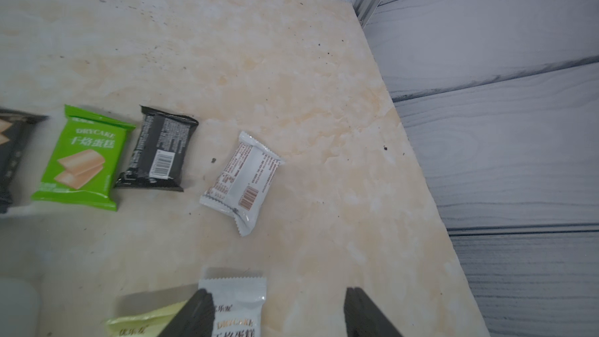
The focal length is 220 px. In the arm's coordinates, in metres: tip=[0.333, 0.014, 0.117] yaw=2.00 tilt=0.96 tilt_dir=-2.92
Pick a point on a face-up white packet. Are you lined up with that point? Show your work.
Face-up white packet: at (243, 312)
Going straight down, the gripper lands at: (246, 286)
Error right in the image ≈ -0.002 m
Error up in the image ≈ -0.016 m
Image right, in the arm's axes = (cos(yaw), sin(yaw)) = (cos(2.00), sin(2.00)) = (-0.416, 0.909)
Image up, in the arm's axes = (-sin(yaw), cos(yaw)) = (-0.909, -0.416)
Move = error right × image right + error up × image up = -0.002 × (-0.416, 0.909) + (-0.016) × (-0.909, -0.416) = (0.015, 0.005) m
New position = tip + move = (0.333, 0.014) + (0.015, 0.005) = (0.348, 0.019) m
Length of the move = √(0.015² + 0.005²) = 0.016 m
Lined up (within 0.02 m)? 0.016 < 0.02, so yes
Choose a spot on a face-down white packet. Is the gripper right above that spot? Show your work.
Face-down white packet: at (243, 181)
Going straight down, the gripper lands at: (246, 286)
Error right in the image ≈ -0.010 m
Error up in the image ≈ 0.082 m
Image right, in the arm's axes = (cos(yaw), sin(yaw)) = (cos(2.00), sin(2.00)) = (-0.416, 0.909)
Image up, in the arm's axes = (-sin(yaw), cos(yaw)) = (-0.909, -0.416)
Move = error right × image right + error up × image up = -0.010 × (-0.416, 0.909) + 0.082 × (-0.909, -0.416) = (-0.070, -0.043) m
New position = tip + move = (0.333, 0.014) + (-0.070, -0.043) = (0.263, -0.029) m
Length of the move = √((-0.070)² + (-0.043)²) = 0.082 m
Lined up (within 0.02 m)? 0.082 ≥ 0.02, so no
